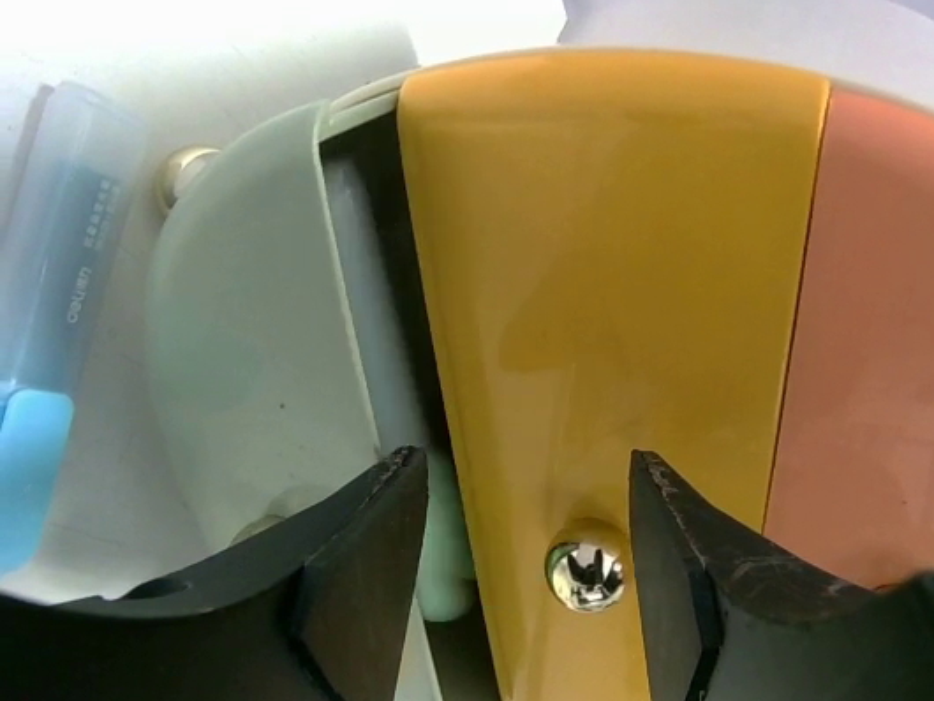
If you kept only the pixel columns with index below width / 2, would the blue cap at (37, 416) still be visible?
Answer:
Yes
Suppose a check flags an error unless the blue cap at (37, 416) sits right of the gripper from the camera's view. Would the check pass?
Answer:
No
